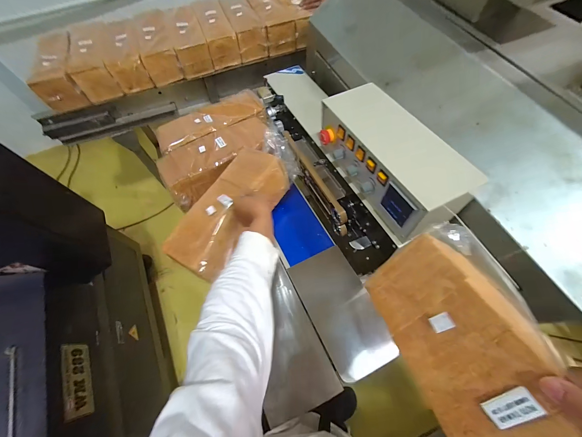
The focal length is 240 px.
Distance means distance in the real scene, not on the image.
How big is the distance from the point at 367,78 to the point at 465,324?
2.086 feet

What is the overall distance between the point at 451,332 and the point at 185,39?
124.2 cm

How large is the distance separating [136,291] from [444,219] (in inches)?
50.48

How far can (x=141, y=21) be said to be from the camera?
1.010m

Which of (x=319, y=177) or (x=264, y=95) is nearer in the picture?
(x=319, y=177)

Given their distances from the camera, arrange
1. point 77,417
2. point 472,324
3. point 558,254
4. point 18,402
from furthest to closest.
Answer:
point 77,417 → point 18,402 → point 558,254 → point 472,324

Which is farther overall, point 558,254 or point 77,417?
point 77,417

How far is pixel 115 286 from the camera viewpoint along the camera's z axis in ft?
3.424

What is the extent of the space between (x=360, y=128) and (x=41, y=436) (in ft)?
3.329

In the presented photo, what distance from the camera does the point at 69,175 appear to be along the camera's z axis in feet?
5.288

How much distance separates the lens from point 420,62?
59.2cm

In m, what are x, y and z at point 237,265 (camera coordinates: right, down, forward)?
(-0.087, 0.076, 0.394)

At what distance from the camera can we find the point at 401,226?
485mm

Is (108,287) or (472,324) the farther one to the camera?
(108,287)

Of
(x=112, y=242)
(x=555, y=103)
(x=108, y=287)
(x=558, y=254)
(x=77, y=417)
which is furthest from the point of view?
(x=112, y=242)

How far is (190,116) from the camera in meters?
0.799

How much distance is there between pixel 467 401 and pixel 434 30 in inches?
29.08

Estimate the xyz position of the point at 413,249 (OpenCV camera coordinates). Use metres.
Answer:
(0.169, 0.043, 0.338)

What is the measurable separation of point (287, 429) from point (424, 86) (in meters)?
0.791

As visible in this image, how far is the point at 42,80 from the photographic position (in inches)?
32.23

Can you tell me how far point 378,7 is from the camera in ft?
2.232

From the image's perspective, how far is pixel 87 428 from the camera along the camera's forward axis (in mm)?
674

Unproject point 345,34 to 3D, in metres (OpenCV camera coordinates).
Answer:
(0.159, -0.537, 0.714)
